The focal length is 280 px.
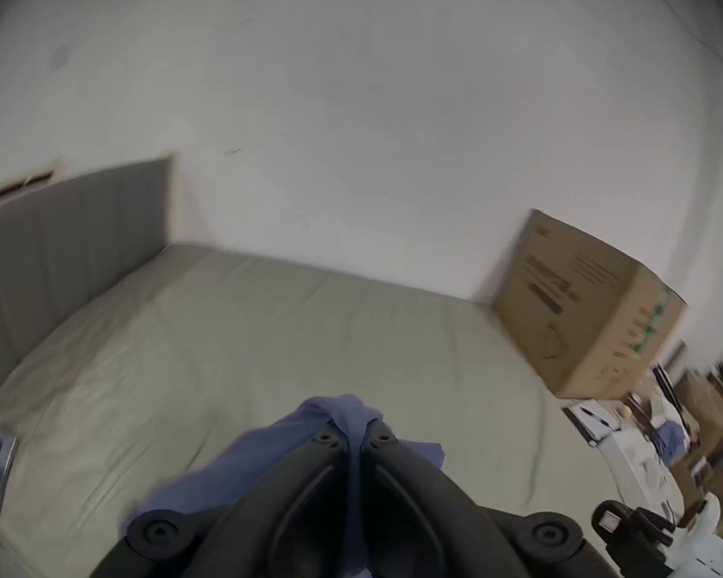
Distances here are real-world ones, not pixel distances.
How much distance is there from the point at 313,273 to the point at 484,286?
769 mm

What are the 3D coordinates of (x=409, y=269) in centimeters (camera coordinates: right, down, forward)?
(20.2, -8.5, 114.9)

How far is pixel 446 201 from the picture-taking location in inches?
40.52

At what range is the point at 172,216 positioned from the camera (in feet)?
3.21

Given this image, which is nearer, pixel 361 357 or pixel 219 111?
pixel 361 357

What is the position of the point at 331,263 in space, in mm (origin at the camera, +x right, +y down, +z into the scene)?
(-123, -106, 1125)

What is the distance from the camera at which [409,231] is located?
107.9cm

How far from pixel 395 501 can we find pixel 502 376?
2.691 ft

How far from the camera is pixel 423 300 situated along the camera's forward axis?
3.535ft

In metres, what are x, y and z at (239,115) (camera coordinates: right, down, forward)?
(-0.455, -0.660, 0.846)

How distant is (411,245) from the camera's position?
110.5 centimetres

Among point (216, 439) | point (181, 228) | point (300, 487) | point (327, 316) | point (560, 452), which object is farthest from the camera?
point (181, 228)

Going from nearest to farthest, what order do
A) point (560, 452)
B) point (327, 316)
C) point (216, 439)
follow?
point (216, 439) < point (560, 452) < point (327, 316)

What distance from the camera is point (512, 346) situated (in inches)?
36.28

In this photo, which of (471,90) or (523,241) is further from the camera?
(523,241)

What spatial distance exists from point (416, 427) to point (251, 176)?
3.283ft

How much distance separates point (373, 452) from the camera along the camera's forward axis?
0.262ft

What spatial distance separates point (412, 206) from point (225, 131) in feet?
2.60

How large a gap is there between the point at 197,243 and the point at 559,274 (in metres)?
1.45

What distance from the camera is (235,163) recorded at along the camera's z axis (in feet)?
3.05

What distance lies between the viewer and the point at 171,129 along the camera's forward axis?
83.2cm

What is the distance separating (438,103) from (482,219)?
49.9 cm

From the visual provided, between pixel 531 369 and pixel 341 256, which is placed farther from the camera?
pixel 341 256
